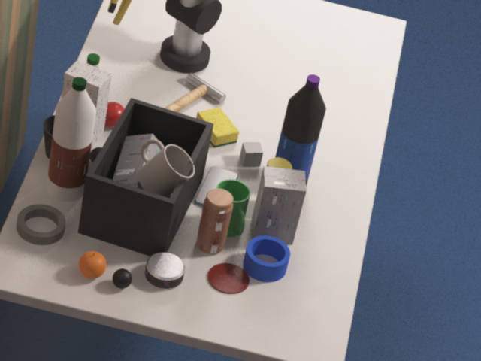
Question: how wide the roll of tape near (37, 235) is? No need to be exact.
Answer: My estimate is 0.1 meters.

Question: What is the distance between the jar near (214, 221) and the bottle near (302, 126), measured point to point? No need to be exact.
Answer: Close to 0.3 meters.

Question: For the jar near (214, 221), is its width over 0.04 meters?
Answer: yep

